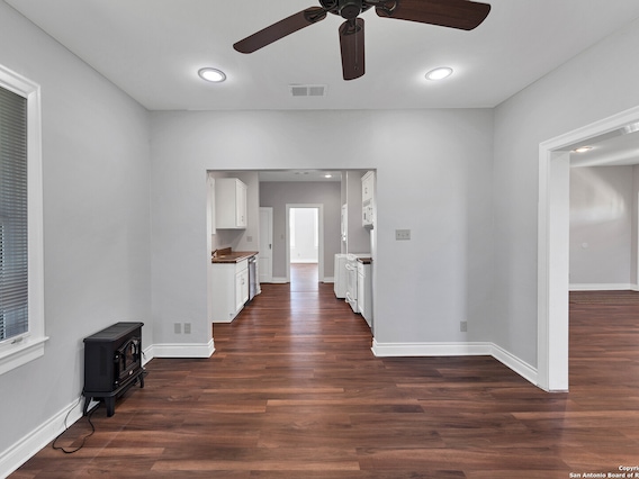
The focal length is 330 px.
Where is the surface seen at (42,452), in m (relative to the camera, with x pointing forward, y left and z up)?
(1.95, 1.72, -1.32)

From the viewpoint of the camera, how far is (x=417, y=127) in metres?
3.49

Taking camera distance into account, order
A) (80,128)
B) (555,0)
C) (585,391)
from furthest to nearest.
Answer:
1. (585,391)
2. (80,128)
3. (555,0)

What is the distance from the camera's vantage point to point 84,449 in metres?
1.99

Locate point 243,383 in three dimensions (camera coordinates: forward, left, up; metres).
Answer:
(2.89, 0.68, -1.29)

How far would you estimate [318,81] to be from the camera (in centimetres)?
280

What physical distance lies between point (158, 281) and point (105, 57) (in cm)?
209

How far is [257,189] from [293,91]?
509 cm

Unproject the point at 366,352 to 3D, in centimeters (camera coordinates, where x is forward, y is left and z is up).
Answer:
(363, -51, -125)

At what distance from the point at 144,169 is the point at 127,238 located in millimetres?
783

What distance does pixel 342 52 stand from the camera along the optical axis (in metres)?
1.63

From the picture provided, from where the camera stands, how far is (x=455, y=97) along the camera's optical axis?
3.20 meters

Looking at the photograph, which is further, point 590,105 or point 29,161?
point 590,105

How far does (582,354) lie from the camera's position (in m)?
3.61

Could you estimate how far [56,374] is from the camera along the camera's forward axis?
212 cm

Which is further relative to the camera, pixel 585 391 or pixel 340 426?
pixel 585 391

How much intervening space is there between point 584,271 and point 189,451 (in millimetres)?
8273

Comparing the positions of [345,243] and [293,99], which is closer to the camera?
[293,99]

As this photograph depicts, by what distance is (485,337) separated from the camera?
3.60 metres

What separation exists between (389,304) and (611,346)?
2.63 m

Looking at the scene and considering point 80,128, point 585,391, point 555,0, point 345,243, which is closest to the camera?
point 555,0

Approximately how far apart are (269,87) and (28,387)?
278 centimetres

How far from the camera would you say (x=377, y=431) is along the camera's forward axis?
222cm
